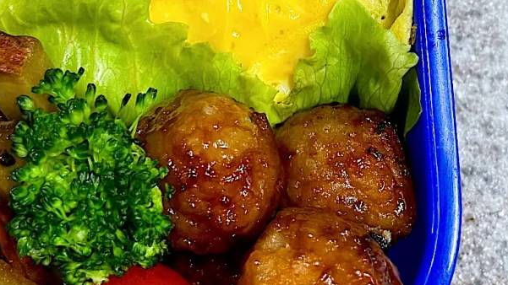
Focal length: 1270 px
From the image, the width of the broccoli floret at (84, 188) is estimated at 1.1 inches.
